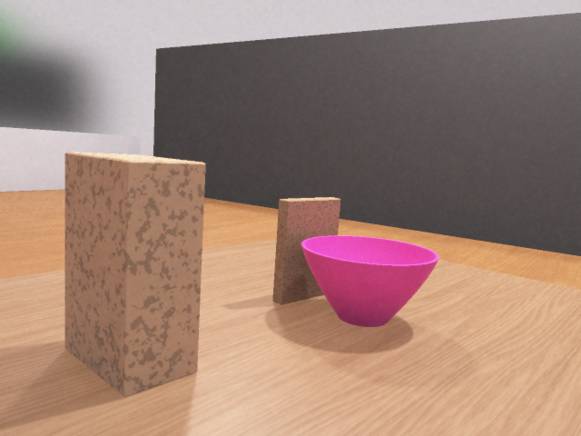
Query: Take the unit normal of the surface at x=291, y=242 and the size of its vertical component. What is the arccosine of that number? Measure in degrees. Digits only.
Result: 90
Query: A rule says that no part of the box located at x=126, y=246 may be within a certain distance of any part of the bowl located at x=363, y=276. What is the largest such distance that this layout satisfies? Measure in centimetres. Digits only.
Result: 9.5
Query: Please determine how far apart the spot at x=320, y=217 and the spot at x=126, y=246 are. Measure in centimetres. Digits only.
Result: 19.8
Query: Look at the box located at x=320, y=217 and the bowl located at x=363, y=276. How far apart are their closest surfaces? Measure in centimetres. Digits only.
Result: 0.5
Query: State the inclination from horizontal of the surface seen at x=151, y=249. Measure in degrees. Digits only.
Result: 90
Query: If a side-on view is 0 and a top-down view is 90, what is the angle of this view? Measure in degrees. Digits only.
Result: 8
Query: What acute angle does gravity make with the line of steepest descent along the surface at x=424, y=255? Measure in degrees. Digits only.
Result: 20
